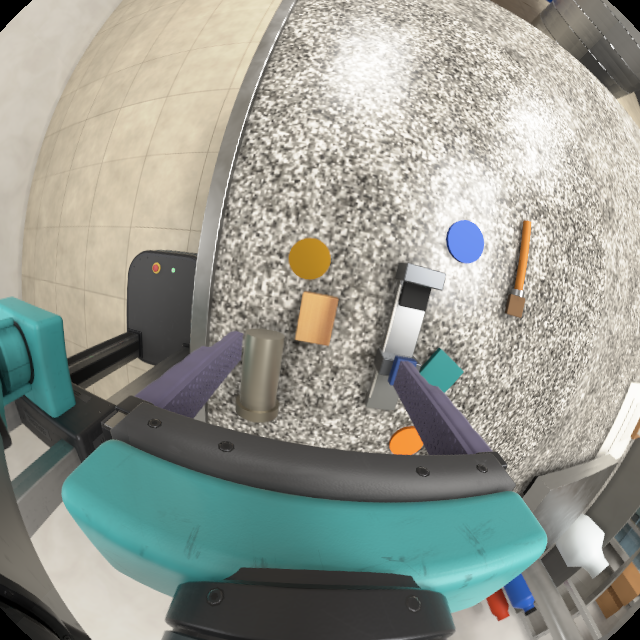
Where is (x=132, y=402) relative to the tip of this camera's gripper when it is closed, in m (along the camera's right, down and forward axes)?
(-0.074, 0.000, -0.125)

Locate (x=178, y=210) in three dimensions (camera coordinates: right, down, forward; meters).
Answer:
(-0.774, -0.599, 1.186)

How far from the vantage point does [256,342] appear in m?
0.332

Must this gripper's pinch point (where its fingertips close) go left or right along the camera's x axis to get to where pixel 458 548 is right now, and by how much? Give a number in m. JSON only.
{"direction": "right", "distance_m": 0.031}

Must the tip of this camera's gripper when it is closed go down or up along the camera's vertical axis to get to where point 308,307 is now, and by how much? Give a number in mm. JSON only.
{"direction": "up", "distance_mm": 50}

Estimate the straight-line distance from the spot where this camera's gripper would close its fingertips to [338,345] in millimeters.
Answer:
186

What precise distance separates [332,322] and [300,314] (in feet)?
0.151

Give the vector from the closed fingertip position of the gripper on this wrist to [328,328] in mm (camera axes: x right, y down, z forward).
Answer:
(12, -21, 158)

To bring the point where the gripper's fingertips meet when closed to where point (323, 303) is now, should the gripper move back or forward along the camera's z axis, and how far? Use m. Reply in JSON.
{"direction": "forward", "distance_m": 0.150}

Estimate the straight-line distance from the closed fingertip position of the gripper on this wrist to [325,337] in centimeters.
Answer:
16.1

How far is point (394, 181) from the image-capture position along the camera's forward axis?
33.4 centimetres

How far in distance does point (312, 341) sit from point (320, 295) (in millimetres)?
66

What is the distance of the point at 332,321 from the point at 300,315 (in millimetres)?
45

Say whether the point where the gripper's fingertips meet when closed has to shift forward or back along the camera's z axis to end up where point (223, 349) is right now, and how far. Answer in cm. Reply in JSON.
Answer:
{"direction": "back", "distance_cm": 4.6}

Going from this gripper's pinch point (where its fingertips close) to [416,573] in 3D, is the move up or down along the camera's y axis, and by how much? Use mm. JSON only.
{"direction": "down", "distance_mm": 18}

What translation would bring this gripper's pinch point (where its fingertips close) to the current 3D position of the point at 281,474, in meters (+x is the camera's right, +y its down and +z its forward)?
(-0.010, 0.007, -0.147)

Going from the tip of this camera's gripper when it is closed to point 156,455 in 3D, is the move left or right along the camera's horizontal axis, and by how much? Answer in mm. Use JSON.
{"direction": "left", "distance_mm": 44}

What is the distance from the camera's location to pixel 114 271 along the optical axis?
49.61 inches

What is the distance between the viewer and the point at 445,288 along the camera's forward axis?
1.204 feet

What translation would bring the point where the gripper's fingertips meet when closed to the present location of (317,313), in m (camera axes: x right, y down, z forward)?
(-0.004, -0.042, 0.153)
